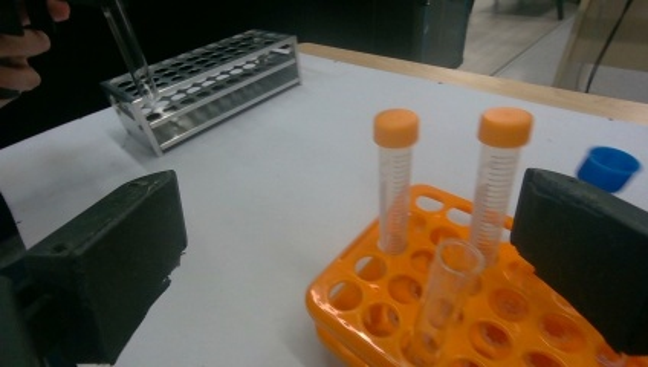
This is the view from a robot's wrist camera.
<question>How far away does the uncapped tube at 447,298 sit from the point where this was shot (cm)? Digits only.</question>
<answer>11.6</answer>
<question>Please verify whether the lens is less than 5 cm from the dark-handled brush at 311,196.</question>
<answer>not in the image</answer>
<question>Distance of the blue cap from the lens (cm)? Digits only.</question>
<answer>11.9</answer>
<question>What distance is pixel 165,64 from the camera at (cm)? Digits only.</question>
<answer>44.0</answer>
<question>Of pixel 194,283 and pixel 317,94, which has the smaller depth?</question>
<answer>pixel 194,283</answer>
